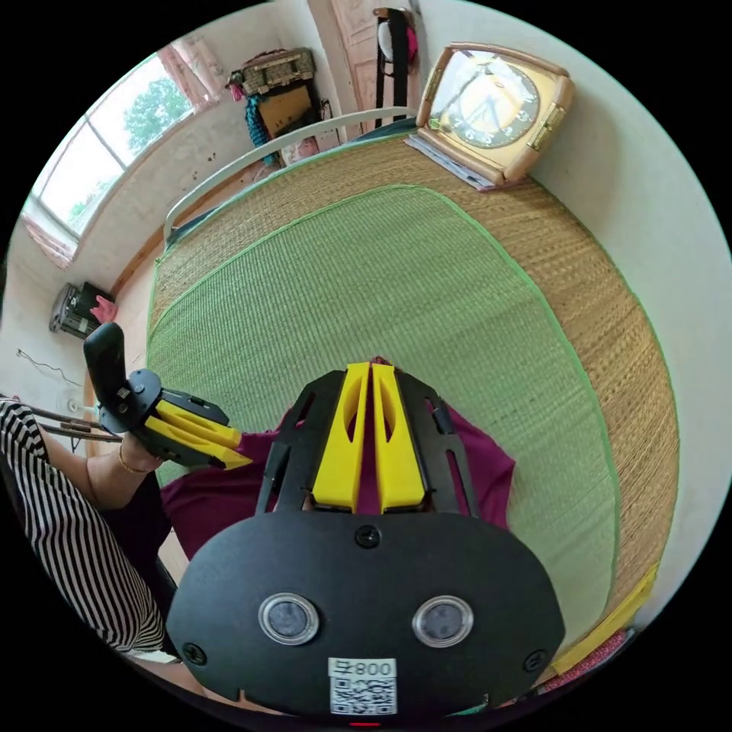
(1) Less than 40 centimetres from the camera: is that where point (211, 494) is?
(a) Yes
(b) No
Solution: a
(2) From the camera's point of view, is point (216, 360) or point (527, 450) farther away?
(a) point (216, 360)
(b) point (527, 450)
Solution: a
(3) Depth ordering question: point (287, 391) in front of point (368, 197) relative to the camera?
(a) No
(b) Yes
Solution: b
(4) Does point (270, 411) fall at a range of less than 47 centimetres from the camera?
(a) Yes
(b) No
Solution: a
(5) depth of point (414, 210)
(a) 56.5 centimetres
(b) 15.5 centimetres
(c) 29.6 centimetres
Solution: c
